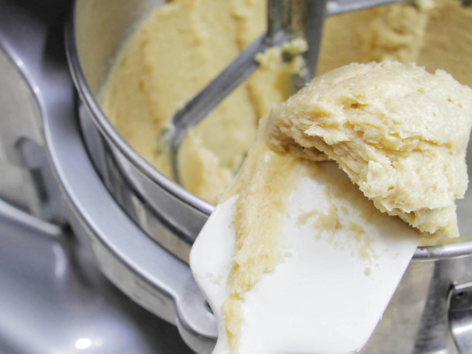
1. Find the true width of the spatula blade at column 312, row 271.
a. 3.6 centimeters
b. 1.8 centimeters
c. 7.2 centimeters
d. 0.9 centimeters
c.
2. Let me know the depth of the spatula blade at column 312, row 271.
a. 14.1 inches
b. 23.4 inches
a.
